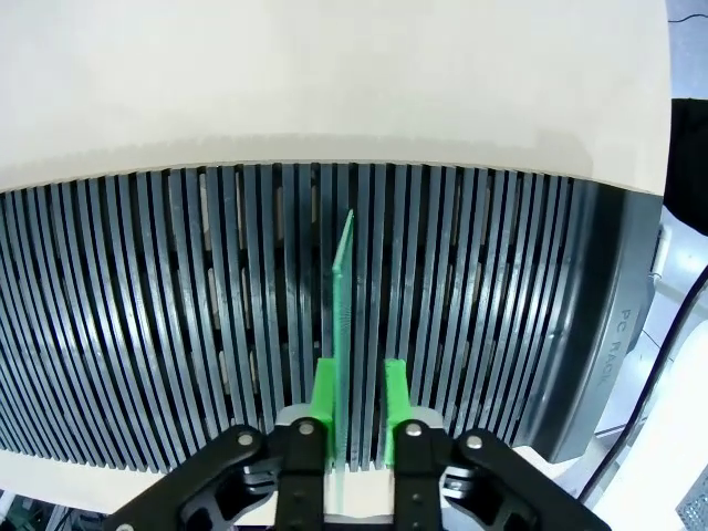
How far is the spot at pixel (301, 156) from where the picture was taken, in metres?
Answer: 0.177 metres
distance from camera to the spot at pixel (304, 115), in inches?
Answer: 6.7 inches
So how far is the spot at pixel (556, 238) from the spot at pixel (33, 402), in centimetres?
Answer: 31.7 centimetres
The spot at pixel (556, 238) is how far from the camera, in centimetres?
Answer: 18.4 centimetres
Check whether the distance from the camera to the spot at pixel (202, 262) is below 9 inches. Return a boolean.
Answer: True
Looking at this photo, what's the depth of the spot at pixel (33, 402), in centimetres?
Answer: 17.7 centimetres
